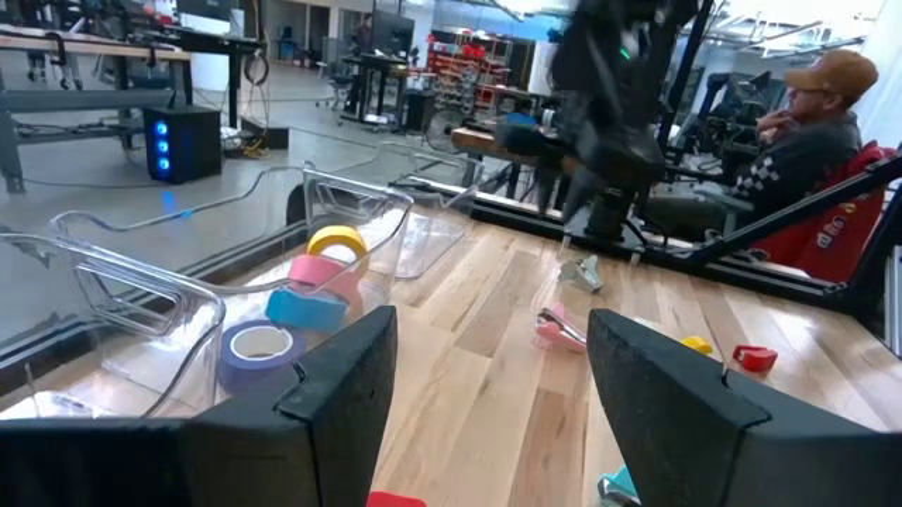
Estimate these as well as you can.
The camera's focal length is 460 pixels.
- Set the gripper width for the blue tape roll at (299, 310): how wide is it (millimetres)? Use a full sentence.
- In reality, the blue tape roll at (299, 310) is 28 millimetres wide.
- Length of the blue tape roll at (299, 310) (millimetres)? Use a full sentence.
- End to end, the blue tape roll at (299, 310) spans about 62 millimetres.
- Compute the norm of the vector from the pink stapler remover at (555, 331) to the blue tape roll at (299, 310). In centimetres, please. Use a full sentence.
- The vector from the pink stapler remover at (555, 331) to the blue tape roll at (299, 310) has a length of 24.9 centimetres.
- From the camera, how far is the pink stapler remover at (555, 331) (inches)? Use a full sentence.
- The pink stapler remover at (555, 331) has a depth from the camera of 18.2 inches.
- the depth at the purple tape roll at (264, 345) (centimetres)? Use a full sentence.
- In this image, the depth of the purple tape roll at (264, 345) is roughly 33.4 centimetres.
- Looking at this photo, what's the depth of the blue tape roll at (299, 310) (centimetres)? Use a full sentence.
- From where the picture was taken, the blue tape roll at (299, 310) is about 36.2 centimetres away.
